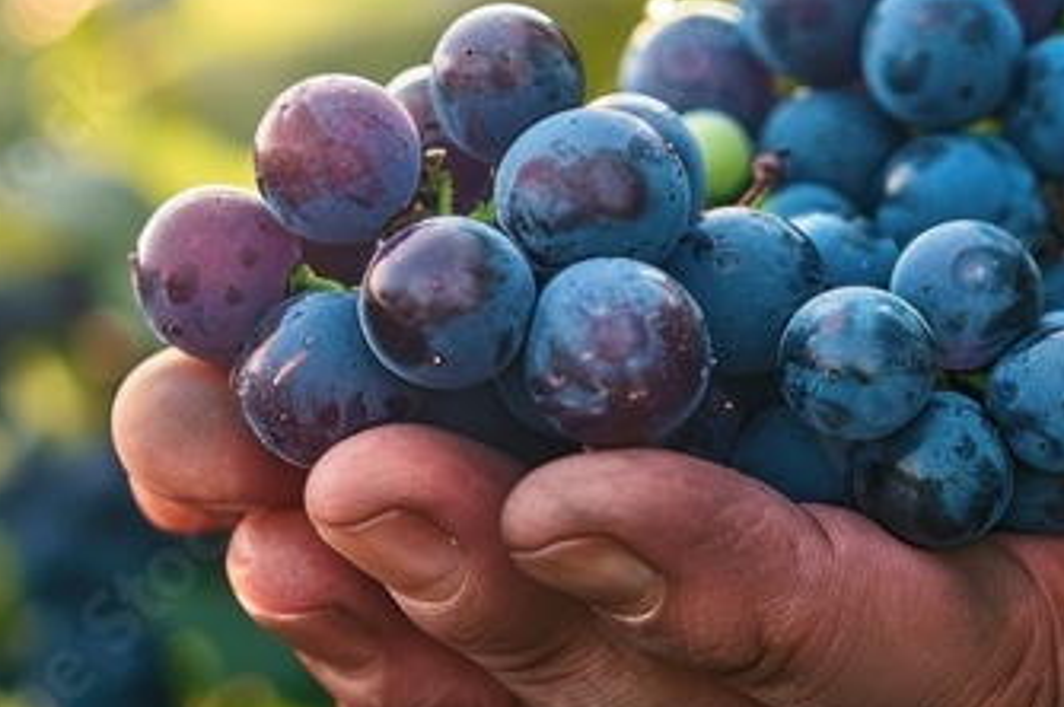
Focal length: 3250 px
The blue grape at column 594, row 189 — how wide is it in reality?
about 0.021 m

